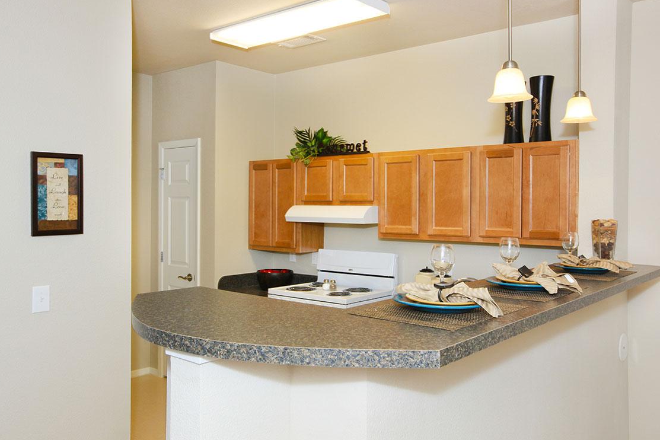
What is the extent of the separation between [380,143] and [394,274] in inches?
44.0

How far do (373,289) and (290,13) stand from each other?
213 centimetres

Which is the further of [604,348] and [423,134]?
[423,134]

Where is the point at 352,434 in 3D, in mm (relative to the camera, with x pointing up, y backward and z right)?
(-603, -1519, 63)

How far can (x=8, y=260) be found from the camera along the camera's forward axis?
8.48ft

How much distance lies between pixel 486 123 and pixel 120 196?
99.4 inches

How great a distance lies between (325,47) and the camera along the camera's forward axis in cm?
429

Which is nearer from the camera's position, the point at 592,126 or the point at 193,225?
the point at 592,126

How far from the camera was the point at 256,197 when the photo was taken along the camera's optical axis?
193 inches

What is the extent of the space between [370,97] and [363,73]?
23 cm

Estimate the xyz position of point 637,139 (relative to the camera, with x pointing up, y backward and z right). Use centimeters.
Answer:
(50, -336, 193)

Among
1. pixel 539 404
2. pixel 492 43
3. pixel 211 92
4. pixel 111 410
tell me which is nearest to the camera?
pixel 539 404

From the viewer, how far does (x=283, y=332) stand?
1.46 meters

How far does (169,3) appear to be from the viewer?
3359mm

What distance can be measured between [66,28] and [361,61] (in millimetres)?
2478

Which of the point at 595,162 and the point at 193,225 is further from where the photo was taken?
the point at 193,225

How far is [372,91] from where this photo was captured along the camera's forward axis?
456 cm

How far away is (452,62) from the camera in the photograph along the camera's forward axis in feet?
13.3

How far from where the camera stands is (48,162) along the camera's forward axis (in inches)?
107

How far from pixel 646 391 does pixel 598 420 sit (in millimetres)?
668

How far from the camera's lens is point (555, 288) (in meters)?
2.11

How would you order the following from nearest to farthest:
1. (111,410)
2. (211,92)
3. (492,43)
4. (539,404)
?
(539,404) < (111,410) < (492,43) < (211,92)

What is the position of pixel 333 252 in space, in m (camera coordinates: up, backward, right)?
(-0.28, -4.56, 0.03)
